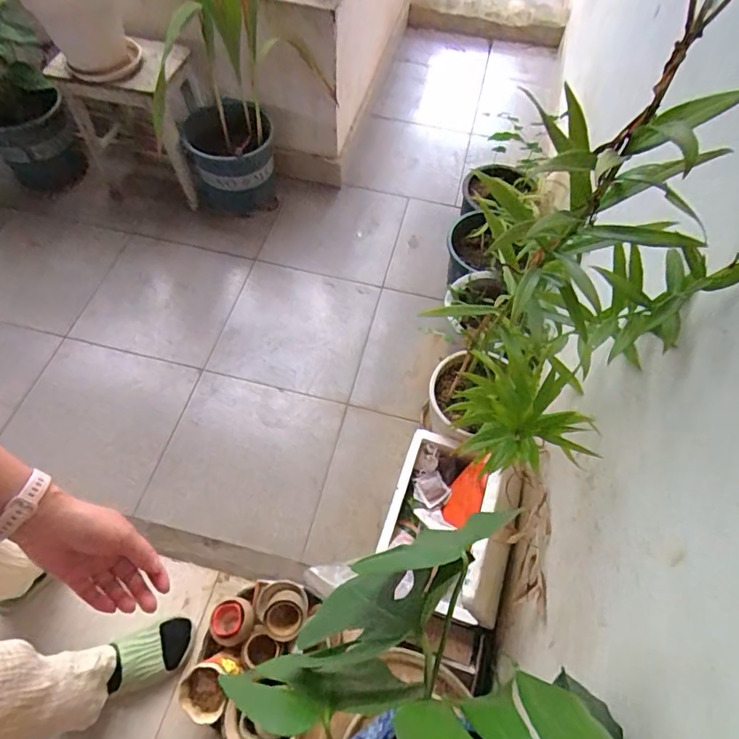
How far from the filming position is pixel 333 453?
4.001 feet

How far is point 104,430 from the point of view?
1.230 meters

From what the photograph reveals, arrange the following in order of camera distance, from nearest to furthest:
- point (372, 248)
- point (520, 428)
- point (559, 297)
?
1. point (520, 428)
2. point (559, 297)
3. point (372, 248)

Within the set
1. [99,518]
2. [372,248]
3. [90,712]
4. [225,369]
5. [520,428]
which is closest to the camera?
[99,518]

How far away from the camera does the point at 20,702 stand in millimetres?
604

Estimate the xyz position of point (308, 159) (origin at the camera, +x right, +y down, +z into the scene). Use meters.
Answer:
(-0.188, -0.644, 1.520)

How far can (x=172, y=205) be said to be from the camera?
1526 millimetres

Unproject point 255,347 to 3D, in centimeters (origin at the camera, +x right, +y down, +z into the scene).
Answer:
(-31.6, -6.0, 136.8)

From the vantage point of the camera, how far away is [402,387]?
1272 millimetres

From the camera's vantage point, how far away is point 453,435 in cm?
104.8

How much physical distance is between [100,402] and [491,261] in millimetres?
1070

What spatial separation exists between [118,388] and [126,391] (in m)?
0.024

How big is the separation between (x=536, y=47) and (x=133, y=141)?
4.651 ft

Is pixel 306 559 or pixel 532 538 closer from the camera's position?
pixel 532 538

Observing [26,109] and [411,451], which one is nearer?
[411,451]

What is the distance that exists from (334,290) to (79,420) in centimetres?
75.4

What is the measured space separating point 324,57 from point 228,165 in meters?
0.370

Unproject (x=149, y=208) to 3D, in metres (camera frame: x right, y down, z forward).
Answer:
(-0.679, -0.499, 1.532)

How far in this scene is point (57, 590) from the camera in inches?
42.52

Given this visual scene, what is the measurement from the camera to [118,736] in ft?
3.145

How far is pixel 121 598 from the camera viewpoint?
473 millimetres

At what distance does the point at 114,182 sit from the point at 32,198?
244 mm

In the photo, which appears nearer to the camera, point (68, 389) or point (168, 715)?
point (168, 715)
